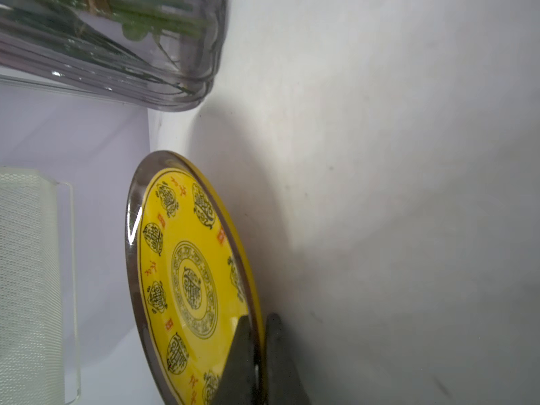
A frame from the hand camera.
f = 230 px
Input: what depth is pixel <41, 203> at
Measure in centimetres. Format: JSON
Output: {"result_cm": 26.9}
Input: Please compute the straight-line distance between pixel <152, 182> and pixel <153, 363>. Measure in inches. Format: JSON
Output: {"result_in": 4.7}
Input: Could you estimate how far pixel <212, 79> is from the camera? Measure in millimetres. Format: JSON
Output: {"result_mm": 145}
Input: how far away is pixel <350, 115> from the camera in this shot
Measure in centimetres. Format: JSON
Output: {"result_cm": 6.2}
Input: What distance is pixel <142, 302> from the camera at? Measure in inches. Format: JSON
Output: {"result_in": 6.8}
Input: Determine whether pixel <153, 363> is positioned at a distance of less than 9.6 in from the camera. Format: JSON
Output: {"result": true}
